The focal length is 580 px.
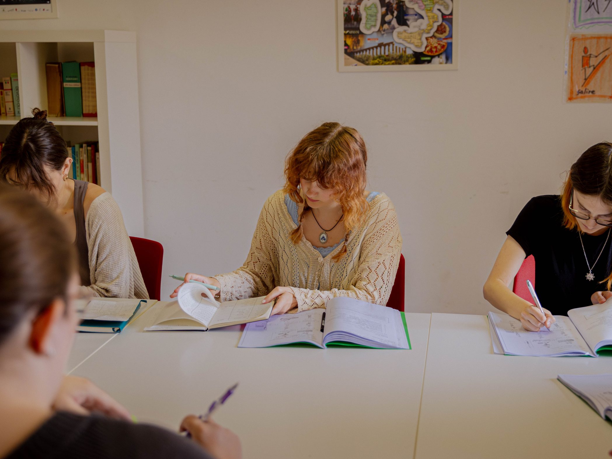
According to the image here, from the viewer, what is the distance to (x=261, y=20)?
292 cm

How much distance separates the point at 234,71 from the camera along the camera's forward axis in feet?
9.83

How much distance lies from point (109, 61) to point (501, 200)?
2069 mm

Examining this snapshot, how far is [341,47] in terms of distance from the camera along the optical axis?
2853mm

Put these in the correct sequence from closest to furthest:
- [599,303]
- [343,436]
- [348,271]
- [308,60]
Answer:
[343,436] < [599,303] < [348,271] < [308,60]

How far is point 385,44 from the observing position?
281cm

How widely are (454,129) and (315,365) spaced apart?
1744mm

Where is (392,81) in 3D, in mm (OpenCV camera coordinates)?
(427, -729, 2848)

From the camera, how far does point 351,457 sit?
3.59 ft

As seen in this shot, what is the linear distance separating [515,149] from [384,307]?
1369mm

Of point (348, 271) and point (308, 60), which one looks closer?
point (348, 271)

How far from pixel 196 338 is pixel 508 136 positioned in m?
1.88

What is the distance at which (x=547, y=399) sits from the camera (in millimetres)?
1304

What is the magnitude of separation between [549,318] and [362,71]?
5.39ft

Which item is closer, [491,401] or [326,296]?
[491,401]

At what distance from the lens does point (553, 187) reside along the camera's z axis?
2.80 m

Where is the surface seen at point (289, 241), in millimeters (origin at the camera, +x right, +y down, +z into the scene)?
(-58, 42, 2112)

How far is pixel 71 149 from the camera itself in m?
3.10

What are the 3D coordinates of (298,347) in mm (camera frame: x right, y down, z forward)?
(-20, 321, 1580)

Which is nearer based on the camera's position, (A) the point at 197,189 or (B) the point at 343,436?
(B) the point at 343,436

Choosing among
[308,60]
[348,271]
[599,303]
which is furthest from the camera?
[308,60]

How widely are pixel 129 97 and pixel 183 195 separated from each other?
1.89 ft

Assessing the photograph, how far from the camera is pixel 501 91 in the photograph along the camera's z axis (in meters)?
2.75
